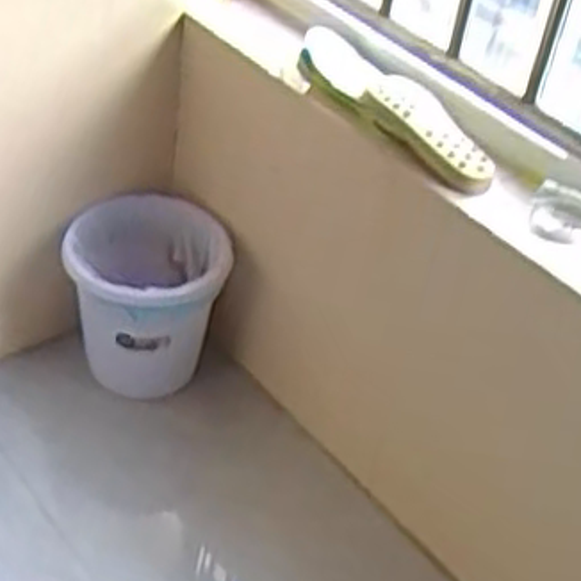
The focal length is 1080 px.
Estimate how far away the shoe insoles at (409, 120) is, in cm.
149.9
